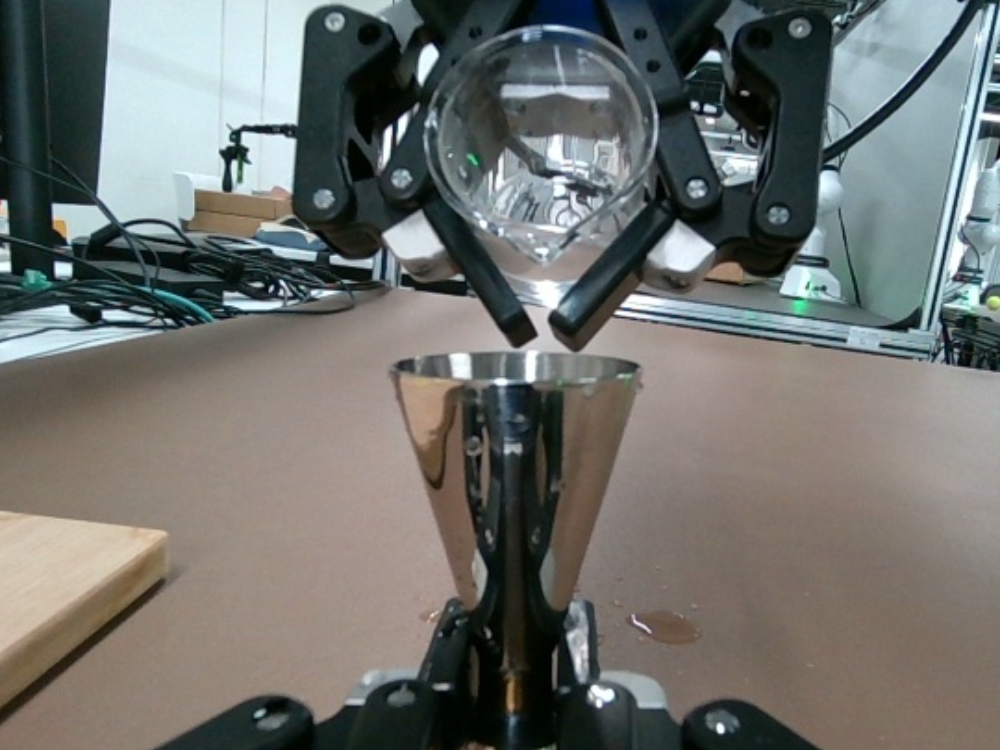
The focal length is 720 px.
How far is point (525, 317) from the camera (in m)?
0.202
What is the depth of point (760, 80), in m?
0.206
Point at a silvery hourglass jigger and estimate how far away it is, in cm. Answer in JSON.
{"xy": [515, 456], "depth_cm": 11.1}
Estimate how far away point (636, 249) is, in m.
0.194
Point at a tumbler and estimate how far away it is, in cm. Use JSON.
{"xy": [543, 150], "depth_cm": 19.0}
